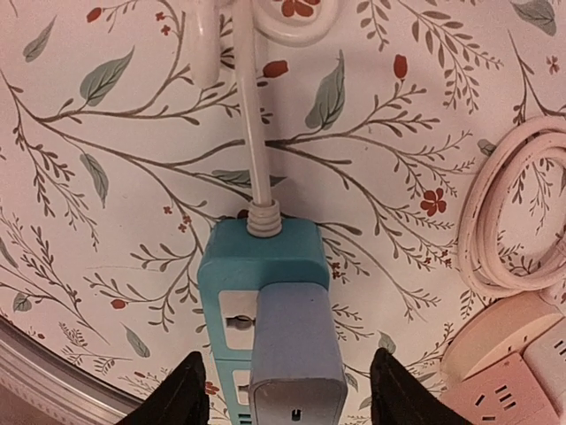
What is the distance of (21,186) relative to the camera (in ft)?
0.393

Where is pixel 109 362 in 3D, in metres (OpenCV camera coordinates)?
(-0.126, 0.109, 0.173)

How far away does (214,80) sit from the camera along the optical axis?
0.341 feet

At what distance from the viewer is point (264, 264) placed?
0.104m

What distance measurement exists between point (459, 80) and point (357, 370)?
17.6 cm

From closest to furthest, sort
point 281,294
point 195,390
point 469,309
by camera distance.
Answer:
point 195,390 < point 281,294 < point 469,309

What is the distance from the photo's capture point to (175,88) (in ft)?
0.350

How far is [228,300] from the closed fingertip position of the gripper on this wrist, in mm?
33

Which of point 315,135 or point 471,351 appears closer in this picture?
point 315,135

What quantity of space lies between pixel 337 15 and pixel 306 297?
4.08 inches

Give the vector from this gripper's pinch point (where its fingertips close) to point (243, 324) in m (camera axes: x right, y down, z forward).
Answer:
(-0.018, -0.007, 0.021)

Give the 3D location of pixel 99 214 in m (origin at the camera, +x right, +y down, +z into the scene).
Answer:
(-0.089, 0.002, 0.127)

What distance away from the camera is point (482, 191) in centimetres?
11.8

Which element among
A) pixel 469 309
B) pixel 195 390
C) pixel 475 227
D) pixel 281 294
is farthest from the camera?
pixel 469 309

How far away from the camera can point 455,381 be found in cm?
14.9

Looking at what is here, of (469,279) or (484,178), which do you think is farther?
(469,279)

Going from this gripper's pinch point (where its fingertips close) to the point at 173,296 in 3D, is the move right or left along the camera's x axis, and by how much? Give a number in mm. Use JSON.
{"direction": "left", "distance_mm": 59}

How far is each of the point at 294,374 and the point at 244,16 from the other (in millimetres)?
117

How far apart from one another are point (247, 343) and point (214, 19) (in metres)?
0.130

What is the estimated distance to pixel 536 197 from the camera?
0.128m

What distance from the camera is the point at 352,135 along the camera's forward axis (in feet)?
0.380

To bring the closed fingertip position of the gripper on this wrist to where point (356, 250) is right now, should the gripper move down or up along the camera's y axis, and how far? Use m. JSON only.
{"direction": "up", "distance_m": 0.034}

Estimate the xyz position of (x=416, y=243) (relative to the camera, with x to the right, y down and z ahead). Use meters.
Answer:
(0.064, 0.016, 0.136)

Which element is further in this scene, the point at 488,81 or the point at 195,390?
the point at 488,81

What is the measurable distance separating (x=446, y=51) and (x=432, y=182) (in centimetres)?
5.8

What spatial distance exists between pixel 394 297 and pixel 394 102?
9.9 cm

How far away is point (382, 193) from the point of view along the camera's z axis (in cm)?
12.6
